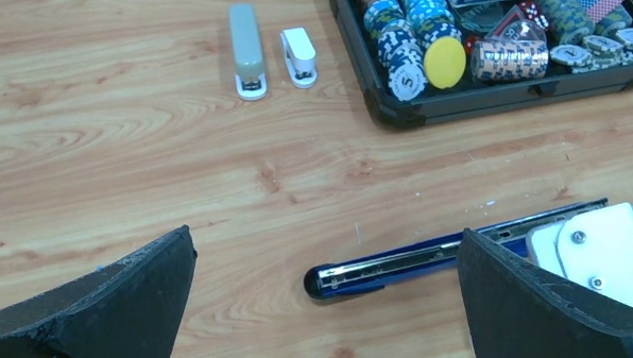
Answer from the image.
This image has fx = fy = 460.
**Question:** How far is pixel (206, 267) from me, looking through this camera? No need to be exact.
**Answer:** around 0.38 meters

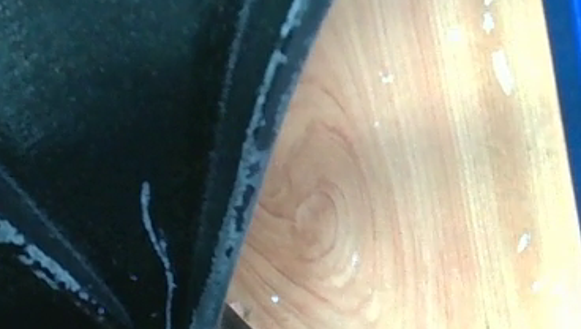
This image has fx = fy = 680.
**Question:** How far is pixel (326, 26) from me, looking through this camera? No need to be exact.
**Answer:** around 0.15 meters

